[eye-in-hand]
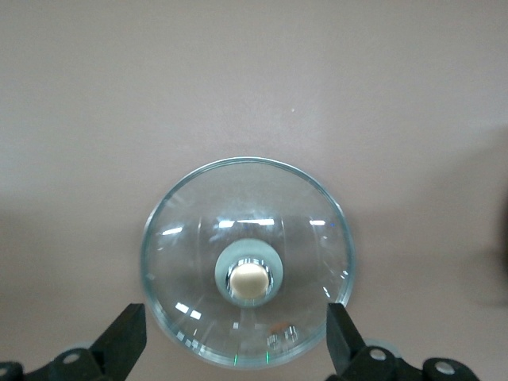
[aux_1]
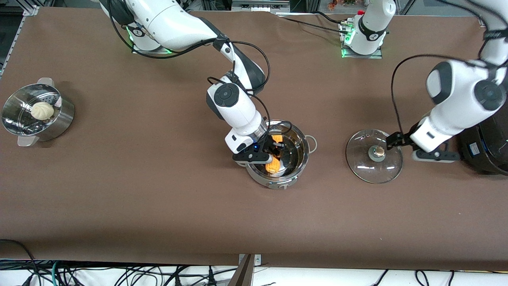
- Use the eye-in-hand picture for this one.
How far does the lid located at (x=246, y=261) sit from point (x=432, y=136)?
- 25.5 centimetres or so.
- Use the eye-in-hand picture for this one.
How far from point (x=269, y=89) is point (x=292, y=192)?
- My estimate is 11.7 centimetres.
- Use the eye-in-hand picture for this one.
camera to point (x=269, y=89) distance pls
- I'd say 34.2 centimetres.
